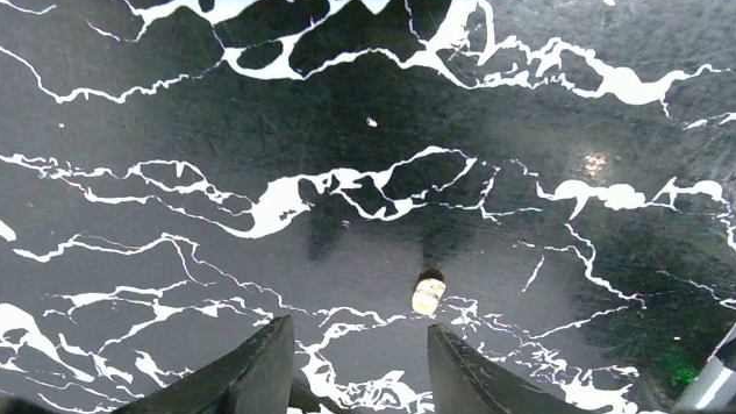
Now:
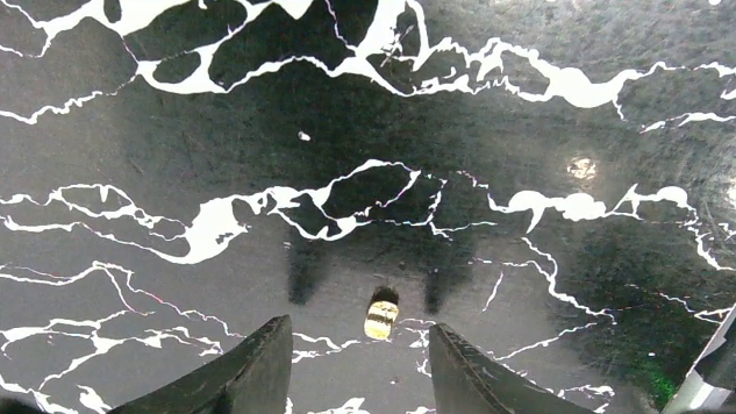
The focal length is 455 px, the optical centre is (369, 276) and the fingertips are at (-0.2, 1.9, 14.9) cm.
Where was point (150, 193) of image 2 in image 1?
[223, 170]
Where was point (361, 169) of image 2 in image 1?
[421, 154]
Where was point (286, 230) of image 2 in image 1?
[346, 210]
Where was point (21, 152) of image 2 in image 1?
[107, 129]
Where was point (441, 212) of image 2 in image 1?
[492, 197]
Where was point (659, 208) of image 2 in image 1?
[695, 201]
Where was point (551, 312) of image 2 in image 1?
[586, 295]
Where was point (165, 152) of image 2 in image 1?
[241, 133]
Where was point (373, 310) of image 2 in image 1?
[421, 286]
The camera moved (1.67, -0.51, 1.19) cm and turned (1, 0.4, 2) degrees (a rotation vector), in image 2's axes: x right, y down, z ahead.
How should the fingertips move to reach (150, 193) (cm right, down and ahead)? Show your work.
Same point in image 1: (223, 170)
Lens distortion: small
Corrected for the turn = (223, 170) rotated by (-1, -0.4, -2) degrees = (217, 183)
Disparity in x = 217 - 150 = 67 px
Pixels from centre = 217 - 369 = -152 px
Depth = (focal length * move right - pixels from centre * move ahead) / disparity = (455 * 1.67 - (-152) * 1.19) / 67 = (759.85 - (-180.88)) / 67 = 940.73 / 67 = 14.0 cm
Right of the camera = (x - centre x) * depth / focal length = (150 - 369) * 14.0 / 455 = -6.7 cm
Down from the camera = (y - centre y) * depth / focal length = (193 - 276) * 14.0 / 455 = -2.6 cm
From the fingertips = (right, down, depth) - fingertips = (-6.7, -2.6, 14.0) - (-0.2, 1.9, 14.9) = (-6.5, -4.5, -0.9) cm
Between the fingers? no
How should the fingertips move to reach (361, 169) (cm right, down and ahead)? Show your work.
Same point in image 1: (421, 154)
Lens distortion: small
Corrected for the turn = (421, 154) rotated by (-1, -0.4, -2) degrees = (413, 161)
Disparity in x = 413 - 361 = 52 px
Pixels from centre = 413 - 369 = 44 px
Depth = (focal length * move right - pixels from centre * move ahead) / disparity = (455 * 1.67 - 44 * 1.19) / 52 = (759.85 - 52.36) / 52 = 707.49 / 52 = 13.6 cm
Right of the camera = (x - centre x) * depth / focal length = (361 - 369) * 13.6 / 455 = -0.2 cm
Down from the camera = (y - centre y) * depth / focal length = (169 - 276) * 13.6 / 455 = -3.2 cm
From the fingertips = (right, down, depth) - fingertips = (-0.2, -3.2, 13.6) - (-0.2, 1.9, 14.9) = (0.0, -5.1, -1.3) cm
Between the fingers? no
